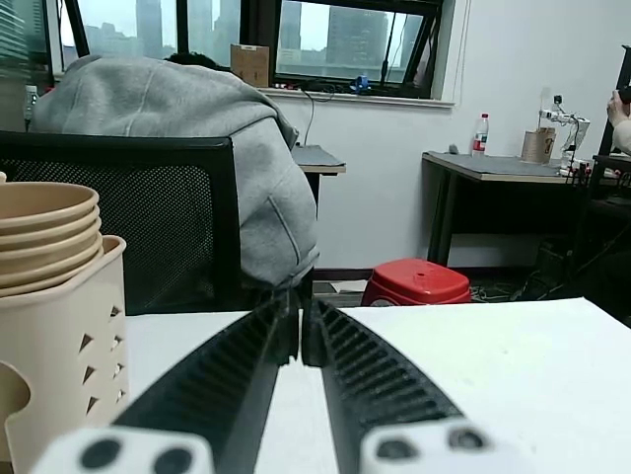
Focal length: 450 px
Query: Depth reading at the red stool at pixel 419,280? Use m. Use a full sentence.
Result: The z-distance from the camera to the red stool at pixel 419,280 is 1.06 m.
Query: What's the length of the vector from the grey garment at pixel 177,128 to pixel 599,343? Use m. Use a full sentence.
Result: The straight-line distance between the grey garment at pixel 177,128 and pixel 599,343 is 0.52 m.
Query: Tell me the depth offset from pixel 599,343 to the grey garment at pixel 177,128. Use m. Use a full sentence.
Result: The grey garment at pixel 177,128 is more remote from the camera than pixel 599,343 by 0.16 m.
Query: Which is at a greater distance from the camera, pixel 152,21 or pixel 595,411? Use a full sentence.
Result: Between pixel 152,21 and pixel 595,411, the one lying at greater depth is pixel 152,21.
Query: Now find how far the red stool at pixel 419,280 is from pixel 549,158. Use m. Use a full sentence.
Result: The direct distance between pixel 549,158 and the red stool at pixel 419,280 works out to 0.74 m.
Query: Checking: how far is pixel 576,291 from my camera right now? Use m. Use a full sentence.
Result: Measured from the camera, pixel 576,291 is 1.26 m away.
